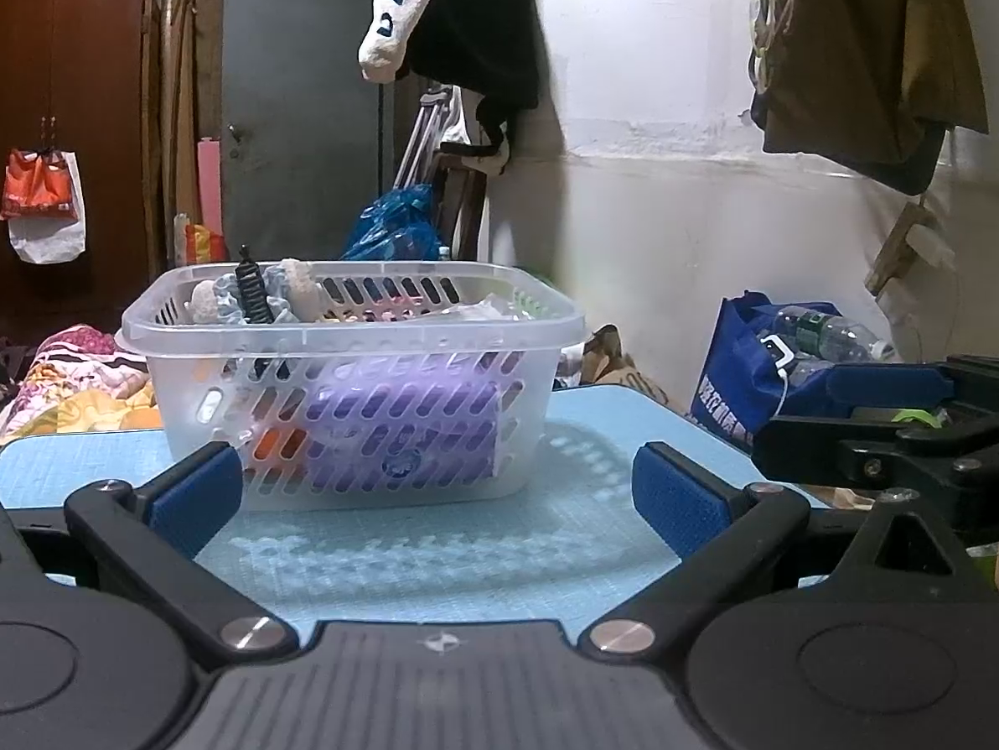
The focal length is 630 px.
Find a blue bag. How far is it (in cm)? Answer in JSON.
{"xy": [395, 227], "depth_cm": 188.5}
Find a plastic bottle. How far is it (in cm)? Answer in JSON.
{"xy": [815, 333], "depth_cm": 74.2}
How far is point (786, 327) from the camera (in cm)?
79.8
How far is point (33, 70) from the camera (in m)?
1.94
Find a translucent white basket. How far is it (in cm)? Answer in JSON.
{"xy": [368, 413], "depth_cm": 36.2}
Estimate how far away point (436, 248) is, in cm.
183.5
